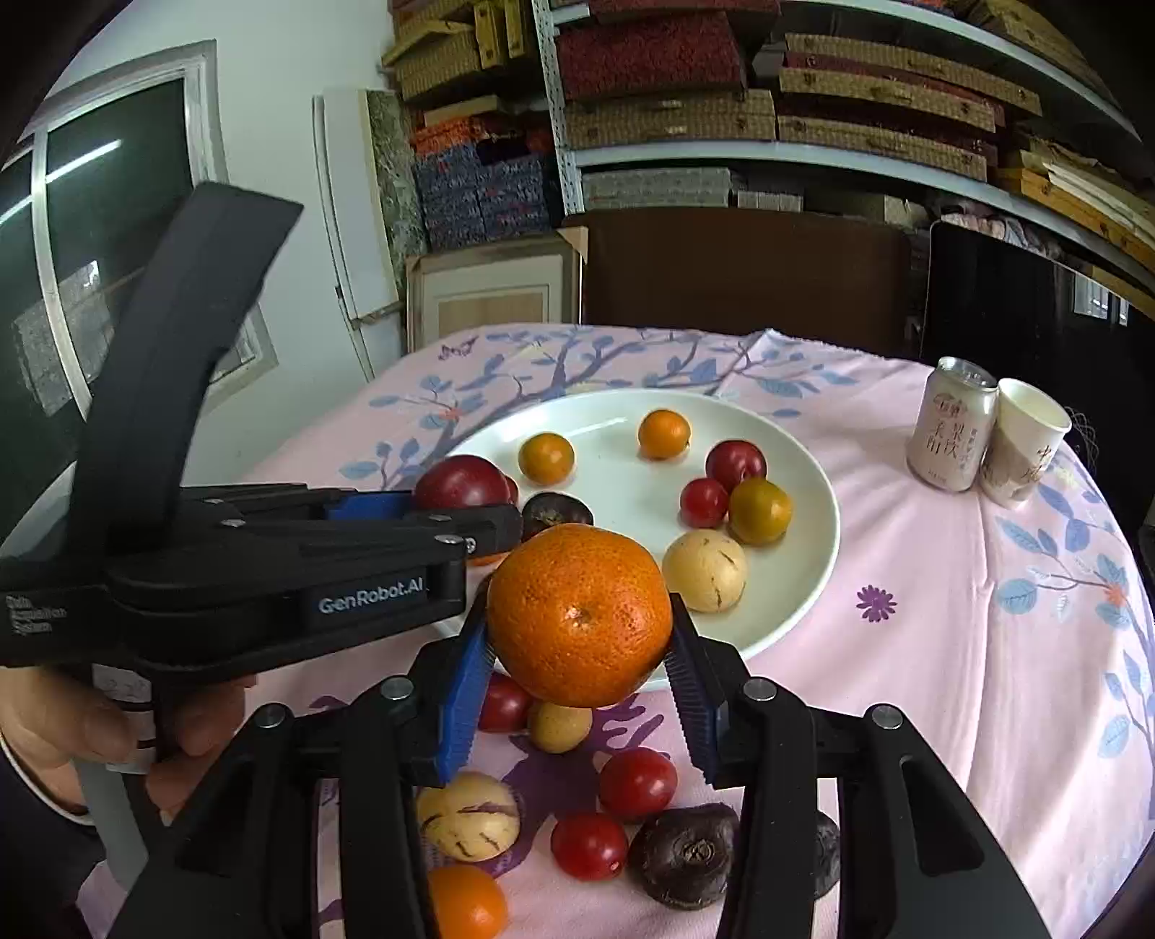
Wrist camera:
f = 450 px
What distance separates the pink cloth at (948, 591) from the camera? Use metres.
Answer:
0.193 m
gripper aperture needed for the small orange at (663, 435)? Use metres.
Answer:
0.037 m
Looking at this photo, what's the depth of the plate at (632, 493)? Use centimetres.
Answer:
29.8 cm
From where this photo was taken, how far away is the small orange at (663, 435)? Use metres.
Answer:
0.305 m
